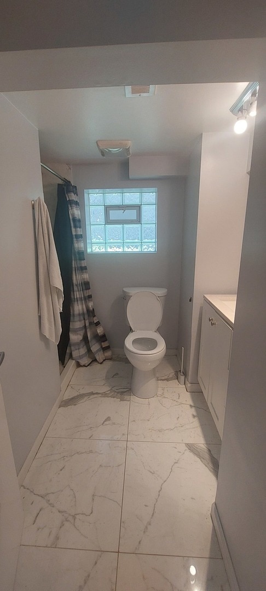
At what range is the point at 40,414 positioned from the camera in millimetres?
1577

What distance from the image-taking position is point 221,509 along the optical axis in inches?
42.2

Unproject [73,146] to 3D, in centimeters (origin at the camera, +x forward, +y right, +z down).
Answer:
(183, -45, -113)

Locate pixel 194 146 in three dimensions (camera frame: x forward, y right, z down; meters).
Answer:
(1.85, 0.48, -1.15)

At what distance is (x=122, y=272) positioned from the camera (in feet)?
8.19

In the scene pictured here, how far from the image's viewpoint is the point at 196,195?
182 cm

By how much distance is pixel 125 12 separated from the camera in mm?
585

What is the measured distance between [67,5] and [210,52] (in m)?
0.37

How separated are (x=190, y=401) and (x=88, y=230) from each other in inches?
74.4

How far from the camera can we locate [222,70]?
2.26 feet

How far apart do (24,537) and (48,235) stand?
5.10 feet

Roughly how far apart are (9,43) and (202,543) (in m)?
1.91

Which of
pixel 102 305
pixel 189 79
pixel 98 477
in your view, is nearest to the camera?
pixel 189 79

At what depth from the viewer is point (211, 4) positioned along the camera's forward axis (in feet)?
1.88

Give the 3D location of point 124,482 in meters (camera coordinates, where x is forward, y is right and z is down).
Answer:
(1.32, -0.05, 1.03)

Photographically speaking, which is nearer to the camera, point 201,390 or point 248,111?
point 248,111

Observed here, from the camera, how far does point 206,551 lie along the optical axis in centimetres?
104

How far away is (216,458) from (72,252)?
194 cm

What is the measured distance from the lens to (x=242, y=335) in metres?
0.87

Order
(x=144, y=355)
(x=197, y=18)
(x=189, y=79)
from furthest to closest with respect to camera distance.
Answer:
1. (x=144, y=355)
2. (x=189, y=79)
3. (x=197, y=18)

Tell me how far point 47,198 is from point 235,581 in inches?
103

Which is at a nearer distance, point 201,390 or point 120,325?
point 201,390

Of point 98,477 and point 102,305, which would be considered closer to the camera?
point 98,477
